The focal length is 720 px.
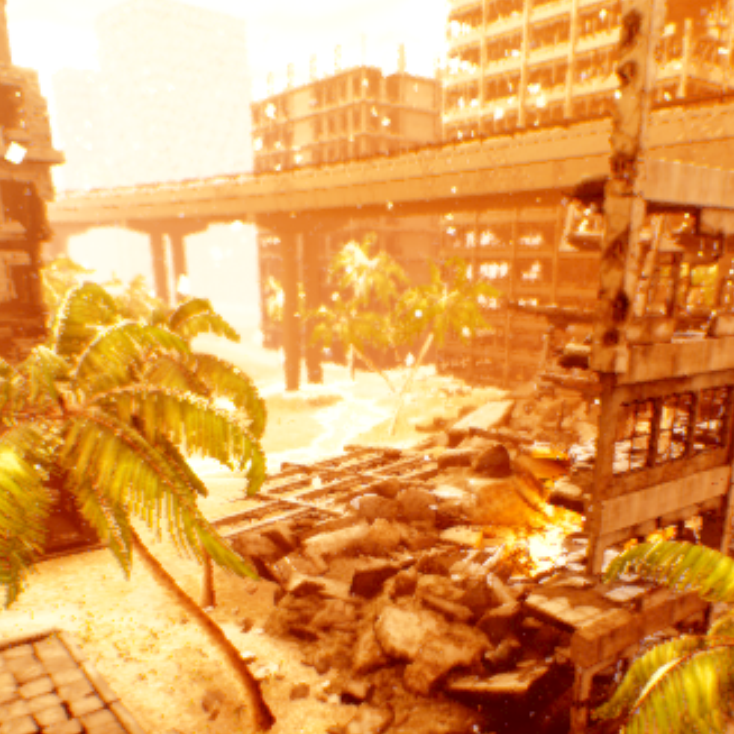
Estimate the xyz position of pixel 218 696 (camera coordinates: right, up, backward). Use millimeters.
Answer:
(-4056, -9083, -18536)

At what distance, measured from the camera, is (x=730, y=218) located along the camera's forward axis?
1497cm

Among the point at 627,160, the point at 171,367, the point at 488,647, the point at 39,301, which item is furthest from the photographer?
the point at 39,301

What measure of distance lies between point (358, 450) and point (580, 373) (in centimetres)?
1776

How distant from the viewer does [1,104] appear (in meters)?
32.6

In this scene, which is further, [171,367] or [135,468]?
[171,367]

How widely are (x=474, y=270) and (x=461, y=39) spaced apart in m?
19.9

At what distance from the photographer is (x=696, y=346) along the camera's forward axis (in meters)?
14.8

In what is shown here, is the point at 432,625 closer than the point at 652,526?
No

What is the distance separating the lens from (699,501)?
51.8ft

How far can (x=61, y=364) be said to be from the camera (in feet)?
45.8

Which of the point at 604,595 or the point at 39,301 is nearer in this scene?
the point at 604,595

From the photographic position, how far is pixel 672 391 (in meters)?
14.7

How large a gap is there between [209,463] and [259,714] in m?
37.8

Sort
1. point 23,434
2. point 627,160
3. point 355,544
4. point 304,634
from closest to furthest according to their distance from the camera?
point 627,160 < point 23,434 < point 304,634 < point 355,544

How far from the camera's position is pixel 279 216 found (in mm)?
74151

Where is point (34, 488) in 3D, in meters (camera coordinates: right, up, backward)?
(-6.80, -2.60, -14.89)

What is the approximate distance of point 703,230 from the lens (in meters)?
14.5

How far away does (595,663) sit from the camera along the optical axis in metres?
14.3

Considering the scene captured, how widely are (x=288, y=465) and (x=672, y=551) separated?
37745mm

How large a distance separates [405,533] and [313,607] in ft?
25.4

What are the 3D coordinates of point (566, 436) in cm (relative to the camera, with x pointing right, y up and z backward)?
(941, -344, -3318)

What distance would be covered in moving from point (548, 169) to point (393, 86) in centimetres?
4546
